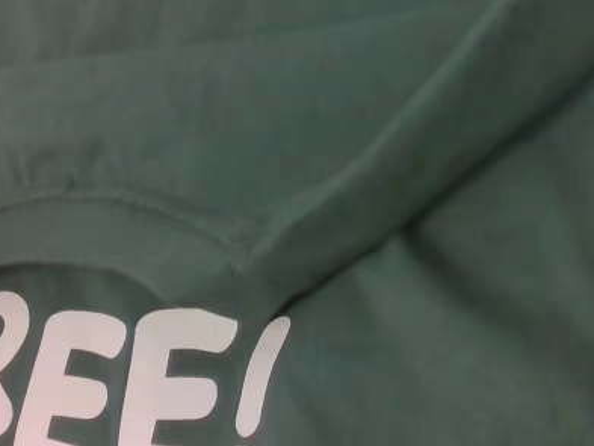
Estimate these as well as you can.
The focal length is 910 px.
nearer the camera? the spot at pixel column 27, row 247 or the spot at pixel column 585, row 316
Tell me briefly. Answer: The spot at pixel column 585, row 316, it seems.
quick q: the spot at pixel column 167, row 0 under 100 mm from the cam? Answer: nope
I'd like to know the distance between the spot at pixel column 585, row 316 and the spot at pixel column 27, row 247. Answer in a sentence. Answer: That's roughly 196 mm.
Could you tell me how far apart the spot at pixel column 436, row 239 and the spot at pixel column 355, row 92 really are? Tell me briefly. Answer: Best guess: 53 mm.
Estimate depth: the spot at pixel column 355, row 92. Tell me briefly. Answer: 264 mm or so.
